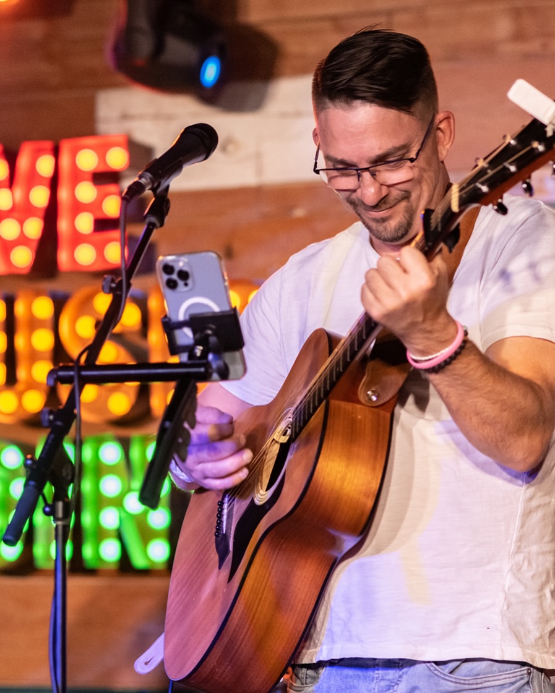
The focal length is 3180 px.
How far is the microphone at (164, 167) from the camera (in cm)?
419.6
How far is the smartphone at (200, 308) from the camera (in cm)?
401.9
